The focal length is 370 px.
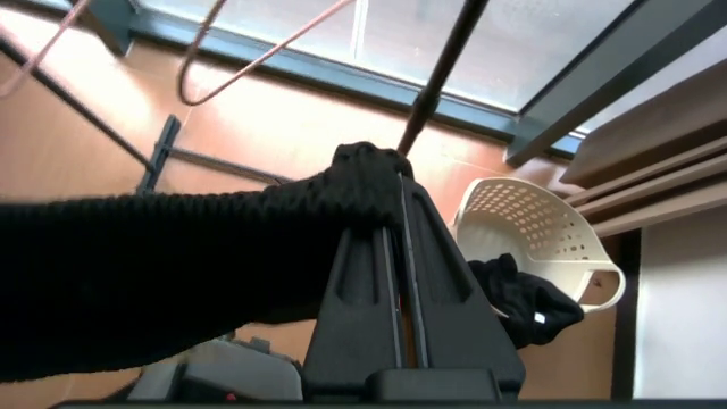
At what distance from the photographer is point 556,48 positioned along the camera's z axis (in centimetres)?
112.2

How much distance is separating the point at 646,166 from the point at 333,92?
1052mm

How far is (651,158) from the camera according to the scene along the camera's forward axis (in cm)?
102.7

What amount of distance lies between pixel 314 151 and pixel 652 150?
1029 mm

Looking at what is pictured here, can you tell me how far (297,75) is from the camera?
54.10 inches

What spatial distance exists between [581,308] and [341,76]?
1.08 metres

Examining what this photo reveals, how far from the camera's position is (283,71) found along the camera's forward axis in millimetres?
1370

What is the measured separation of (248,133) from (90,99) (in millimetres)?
573

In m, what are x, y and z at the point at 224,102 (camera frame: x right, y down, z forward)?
(-0.504, -0.377, 1.344)

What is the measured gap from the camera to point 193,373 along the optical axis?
866mm

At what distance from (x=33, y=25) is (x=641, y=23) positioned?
195.2 cm

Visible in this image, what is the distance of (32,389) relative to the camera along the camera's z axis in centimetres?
103.7

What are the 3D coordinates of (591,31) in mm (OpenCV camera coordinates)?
(644, -490, 1021)

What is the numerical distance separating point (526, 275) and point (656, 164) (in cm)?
47.6

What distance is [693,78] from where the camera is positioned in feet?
2.99

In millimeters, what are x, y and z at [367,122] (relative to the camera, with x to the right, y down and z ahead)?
(22, -315, 1391)

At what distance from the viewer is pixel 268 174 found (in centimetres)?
128.5

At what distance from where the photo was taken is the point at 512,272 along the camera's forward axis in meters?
1.25
